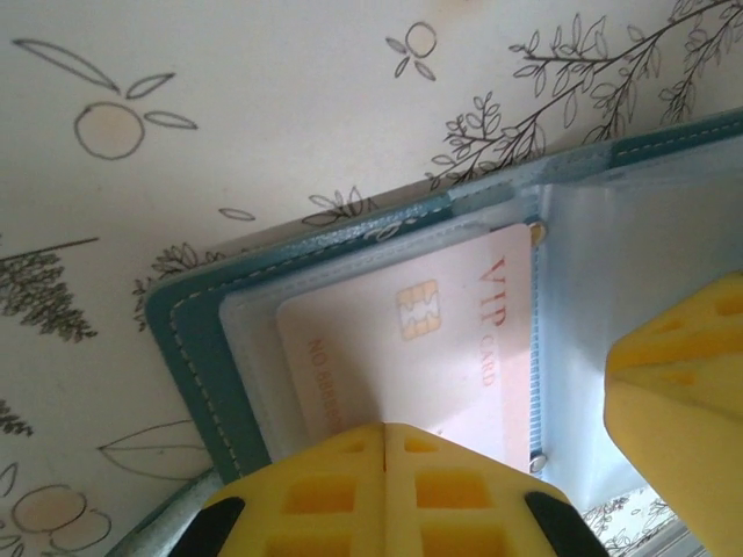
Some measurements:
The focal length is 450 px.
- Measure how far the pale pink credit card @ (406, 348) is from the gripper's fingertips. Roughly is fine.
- 0.02 m.
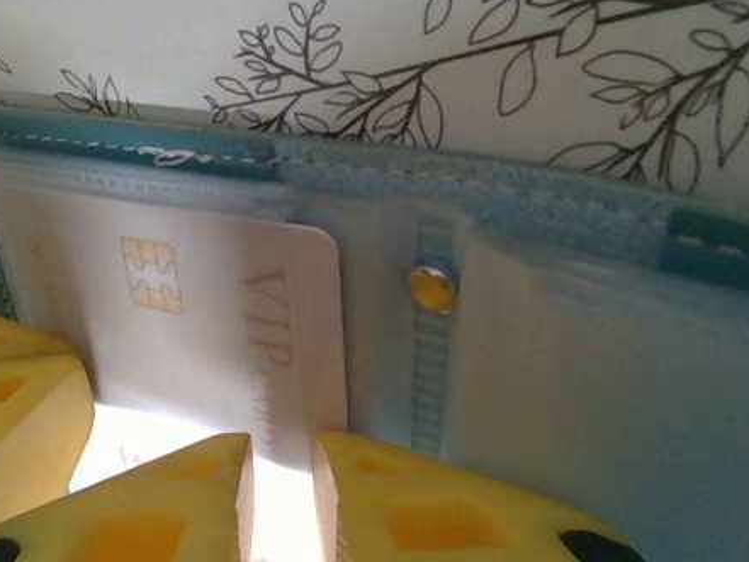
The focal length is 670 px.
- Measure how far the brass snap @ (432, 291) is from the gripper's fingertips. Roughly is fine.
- 0.04 m.
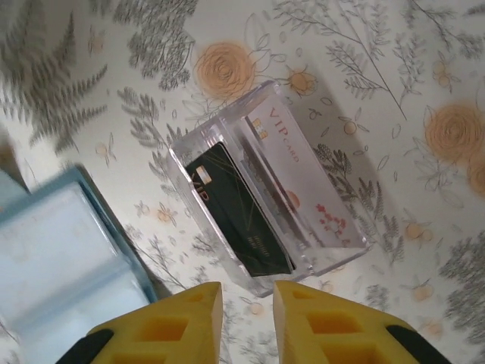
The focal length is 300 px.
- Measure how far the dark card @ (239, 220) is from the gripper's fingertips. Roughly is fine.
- 0.09 m.
